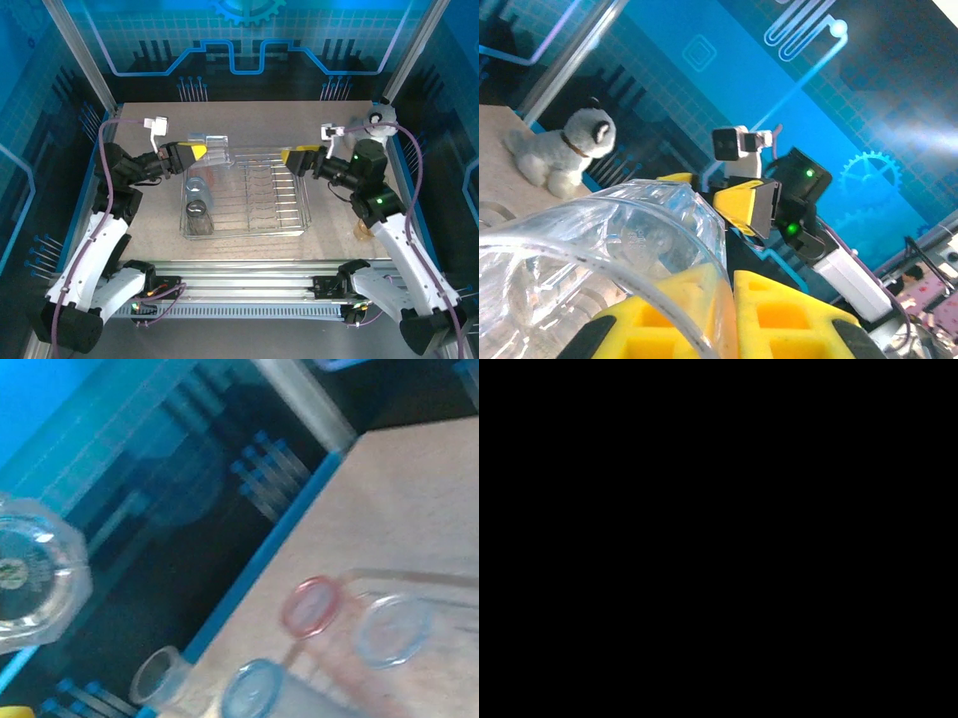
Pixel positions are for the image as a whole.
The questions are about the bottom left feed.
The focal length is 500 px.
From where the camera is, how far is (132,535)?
821 millimetres

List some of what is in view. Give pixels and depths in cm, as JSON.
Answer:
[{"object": "red-pink cup", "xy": [311, 606], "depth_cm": 42.1}]

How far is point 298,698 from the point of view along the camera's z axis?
39.2 centimetres

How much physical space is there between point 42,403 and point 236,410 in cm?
32.1

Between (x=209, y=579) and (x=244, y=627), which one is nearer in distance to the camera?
(x=244, y=627)

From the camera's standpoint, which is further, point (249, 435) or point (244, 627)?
point (249, 435)

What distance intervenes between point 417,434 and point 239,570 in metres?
0.39

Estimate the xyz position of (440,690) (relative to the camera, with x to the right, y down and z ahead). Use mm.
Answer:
(158, 120, 378)

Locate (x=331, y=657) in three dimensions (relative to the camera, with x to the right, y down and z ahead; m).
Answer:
(0.079, 0.102, 0.418)

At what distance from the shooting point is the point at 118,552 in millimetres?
813

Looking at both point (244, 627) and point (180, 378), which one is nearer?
point (244, 627)

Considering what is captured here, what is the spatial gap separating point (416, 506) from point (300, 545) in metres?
0.21

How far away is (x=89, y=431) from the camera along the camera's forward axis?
776mm

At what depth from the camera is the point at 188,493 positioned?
0.86 metres

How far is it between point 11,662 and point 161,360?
0.53 metres

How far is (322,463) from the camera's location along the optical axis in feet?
3.25

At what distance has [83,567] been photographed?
223mm

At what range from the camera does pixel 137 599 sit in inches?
32.86
